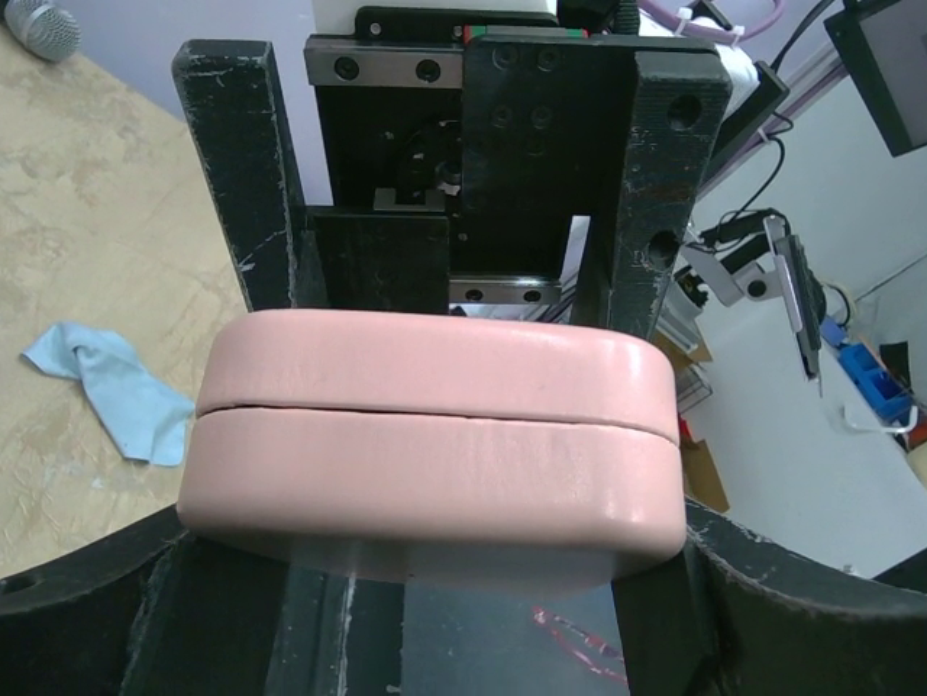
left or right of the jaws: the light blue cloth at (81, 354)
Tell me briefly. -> The lateral correction needed for the light blue cloth at (81, 354) is to the left.
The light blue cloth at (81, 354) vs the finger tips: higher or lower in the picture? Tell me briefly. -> The light blue cloth at (81, 354) is higher in the picture.
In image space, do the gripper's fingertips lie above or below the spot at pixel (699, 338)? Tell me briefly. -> The gripper's fingertips appear below the spot at pixel (699, 338) in the photo.
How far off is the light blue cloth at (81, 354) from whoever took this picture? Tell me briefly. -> The camera sees the light blue cloth at (81, 354) at a depth of 41.5 cm.
